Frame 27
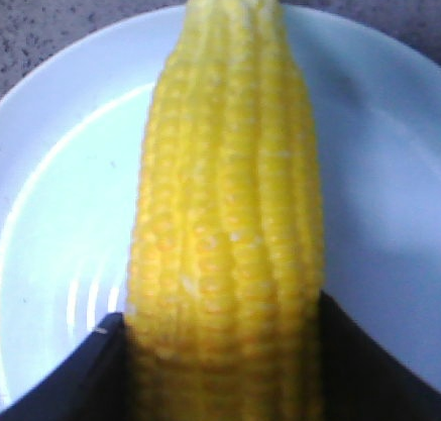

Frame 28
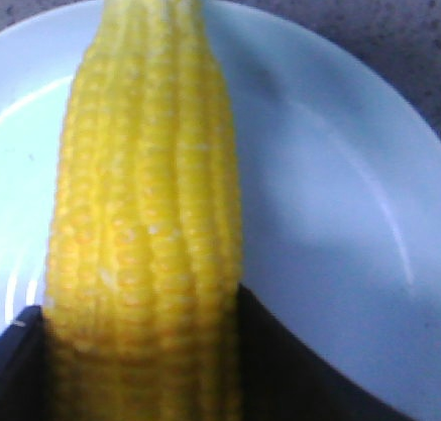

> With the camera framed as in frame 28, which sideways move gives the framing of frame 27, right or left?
left
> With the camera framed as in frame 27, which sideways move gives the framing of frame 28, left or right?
right
